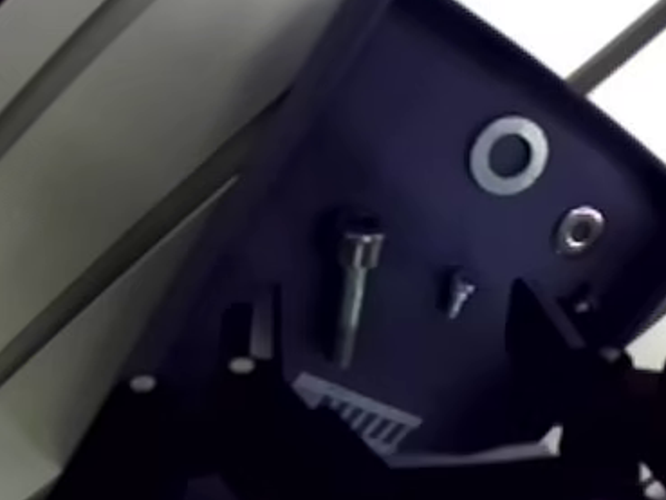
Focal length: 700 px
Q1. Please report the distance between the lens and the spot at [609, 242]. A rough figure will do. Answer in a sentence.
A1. In this image, the depth of the spot at [609, 242] is roughly 21 centimetres.

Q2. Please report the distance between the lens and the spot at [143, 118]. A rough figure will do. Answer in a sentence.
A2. The camera is separated from the spot at [143, 118] by 18 centimetres.

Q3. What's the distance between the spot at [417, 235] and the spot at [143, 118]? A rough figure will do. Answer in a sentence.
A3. Taking depth into account, the spot at [417, 235] and the spot at [143, 118] are 8 centimetres apart.

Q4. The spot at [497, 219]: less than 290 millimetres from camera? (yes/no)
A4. Yes.

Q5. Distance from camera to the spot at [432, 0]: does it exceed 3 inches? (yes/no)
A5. Yes.

